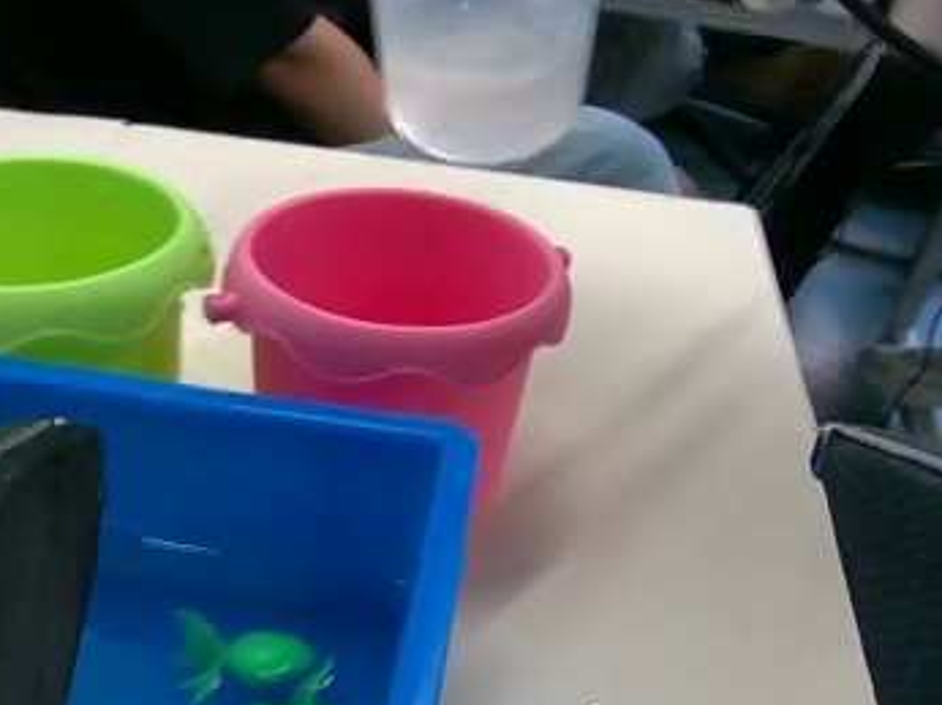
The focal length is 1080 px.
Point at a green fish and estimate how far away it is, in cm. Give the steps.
Pixel: (260, 657)
Endpoints: (181, 657), (309, 647)
Size in the image = √((309 - 181)² + (657 - 647)²) = 128 px
Real size ≈ 3.8 cm
Distance = focal length · real size / size in the image = 1080 · 3.8 / 128 = 32.1 cm
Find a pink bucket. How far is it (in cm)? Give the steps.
Pixel: (382, 298)
Endpoints: (247, 229), (523, 377)
Size in the image = √((523 - 247)² + (377 - 229)²) = 313 px
Real size ≈ 11.0 cm
Distance = focal length · real size / size in the image = 1080 · 11.0 / 313 = 38.0 cm
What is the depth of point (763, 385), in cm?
49.6
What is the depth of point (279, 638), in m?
0.312
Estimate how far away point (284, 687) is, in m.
0.303
